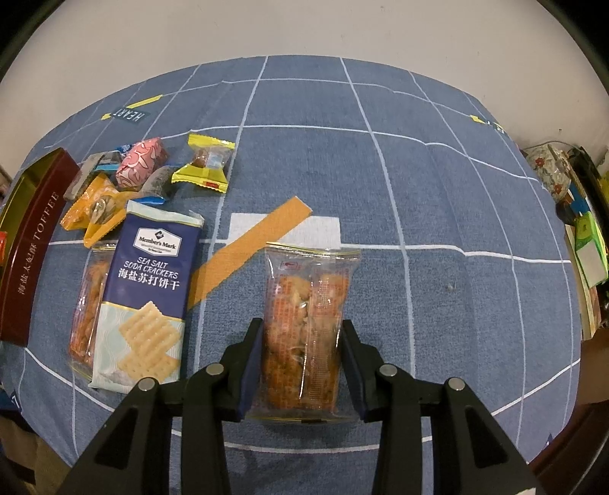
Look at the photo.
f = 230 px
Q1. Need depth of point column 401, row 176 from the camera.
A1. 0.171 m.

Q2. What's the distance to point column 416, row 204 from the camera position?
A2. 0.160 m.

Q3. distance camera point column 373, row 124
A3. 0.200 m.

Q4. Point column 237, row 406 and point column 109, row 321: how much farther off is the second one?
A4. 0.031 m.

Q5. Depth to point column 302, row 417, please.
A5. 0.096 m.

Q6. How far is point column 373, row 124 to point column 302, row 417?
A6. 0.251 m.

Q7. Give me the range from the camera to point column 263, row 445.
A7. 0.100 m.

